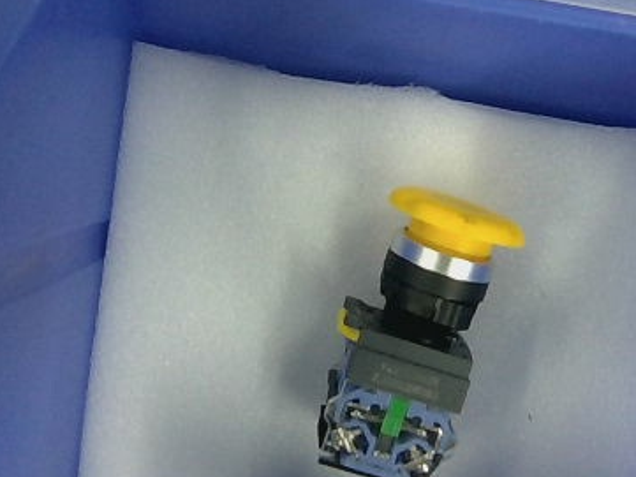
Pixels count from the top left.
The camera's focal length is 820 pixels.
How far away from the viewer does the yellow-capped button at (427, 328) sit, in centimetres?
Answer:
The yellow-capped button at (427, 328) sits about 21.6 cm away.
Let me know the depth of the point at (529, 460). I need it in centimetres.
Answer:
About 24.8 cm from the camera.
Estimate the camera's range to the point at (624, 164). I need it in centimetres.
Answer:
Approximately 23.6 cm.
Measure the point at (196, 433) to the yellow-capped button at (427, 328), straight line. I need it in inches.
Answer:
About 3.2 in apart.
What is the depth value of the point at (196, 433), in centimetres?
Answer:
Close to 25.0 cm.
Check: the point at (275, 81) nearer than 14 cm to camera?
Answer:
no
